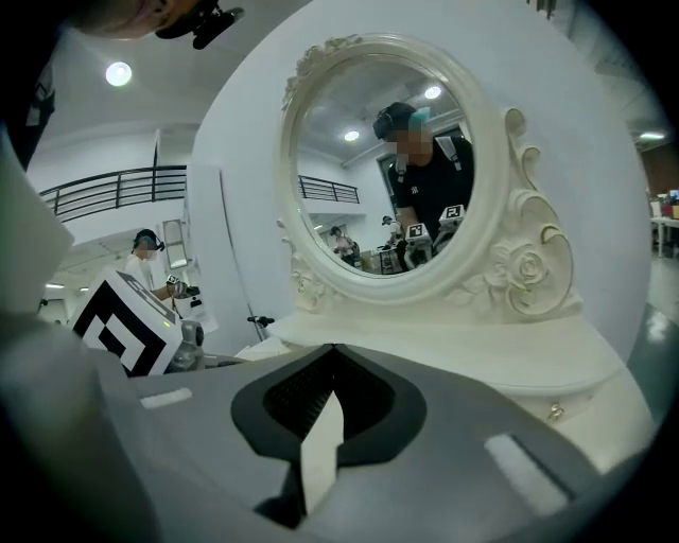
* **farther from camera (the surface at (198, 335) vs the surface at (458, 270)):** the surface at (458, 270)
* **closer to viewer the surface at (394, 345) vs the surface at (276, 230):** the surface at (394, 345)
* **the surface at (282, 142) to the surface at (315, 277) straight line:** 42 cm
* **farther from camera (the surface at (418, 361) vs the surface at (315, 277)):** the surface at (315, 277)
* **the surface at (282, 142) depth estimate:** 39 cm
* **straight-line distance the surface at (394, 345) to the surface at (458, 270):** 16 cm
